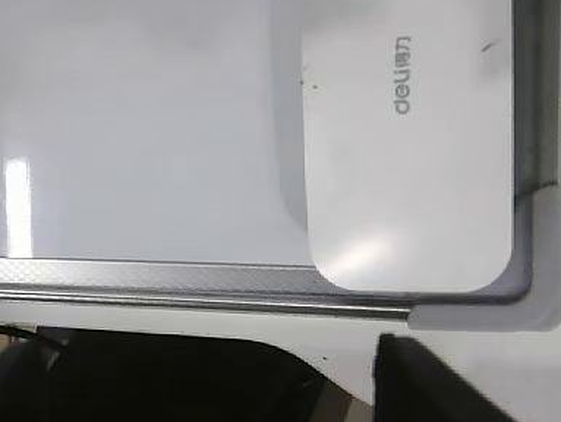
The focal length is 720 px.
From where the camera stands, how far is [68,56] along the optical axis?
0.930 feet

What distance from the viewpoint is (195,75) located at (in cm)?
27.2

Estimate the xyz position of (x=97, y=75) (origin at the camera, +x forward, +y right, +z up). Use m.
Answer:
(0.281, -0.072, 0.054)

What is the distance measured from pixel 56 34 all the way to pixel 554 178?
192 millimetres

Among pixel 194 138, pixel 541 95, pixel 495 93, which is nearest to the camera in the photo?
pixel 495 93

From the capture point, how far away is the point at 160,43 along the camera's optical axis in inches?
10.80

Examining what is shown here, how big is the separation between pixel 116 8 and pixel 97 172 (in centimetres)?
6.4

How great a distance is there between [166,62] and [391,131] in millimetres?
98

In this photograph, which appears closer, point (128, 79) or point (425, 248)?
point (425, 248)

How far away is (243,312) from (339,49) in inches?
4.07

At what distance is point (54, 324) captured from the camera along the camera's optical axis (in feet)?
0.97

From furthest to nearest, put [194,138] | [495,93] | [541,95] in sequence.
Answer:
[194,138] > [541,95] > [495,93]

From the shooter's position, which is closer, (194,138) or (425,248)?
(425,248)

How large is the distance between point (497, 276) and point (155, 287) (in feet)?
0.42

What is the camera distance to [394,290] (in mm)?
255

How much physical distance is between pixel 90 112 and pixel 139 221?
4.8 cm

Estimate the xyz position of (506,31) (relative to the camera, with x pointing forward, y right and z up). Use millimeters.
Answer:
(217, 64, 51)

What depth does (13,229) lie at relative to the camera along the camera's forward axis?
0.30 m

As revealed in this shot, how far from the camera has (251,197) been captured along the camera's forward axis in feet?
0.89

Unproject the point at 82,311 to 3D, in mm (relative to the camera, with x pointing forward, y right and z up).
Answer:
(290, -82, -41)

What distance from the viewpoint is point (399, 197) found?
0.23m

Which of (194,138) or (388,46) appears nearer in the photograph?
(388,46)

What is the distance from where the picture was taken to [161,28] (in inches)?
10.77
